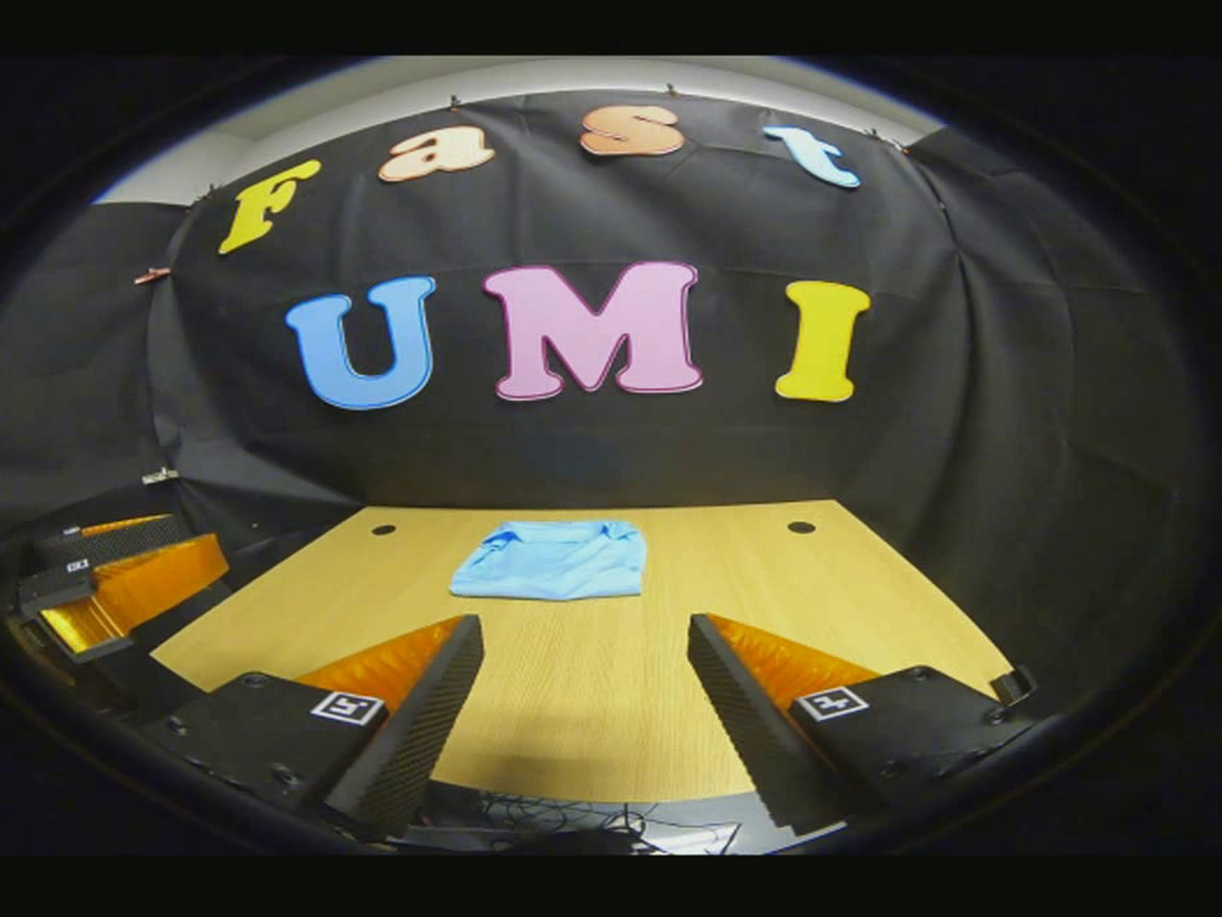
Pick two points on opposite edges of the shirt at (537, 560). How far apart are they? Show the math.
Real size: about 32.3 cm
Edge pixels: (463, 562), (645, 559)
Size in pixels = sqrt((645 - 463)^2 + (562 - 559)^2) = 182 px
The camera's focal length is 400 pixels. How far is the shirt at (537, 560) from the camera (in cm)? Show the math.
Depth = focal length * real size / size in pixels = 400 * 32.3 / 182 = 71.0 cm
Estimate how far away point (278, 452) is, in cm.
66.8
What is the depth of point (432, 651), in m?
0.112
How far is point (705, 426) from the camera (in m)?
0.747
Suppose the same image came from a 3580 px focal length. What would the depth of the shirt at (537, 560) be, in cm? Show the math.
Depth = focal length * real size / size in pixels = 3580 * 32.3 / 182 = 635.4 cm
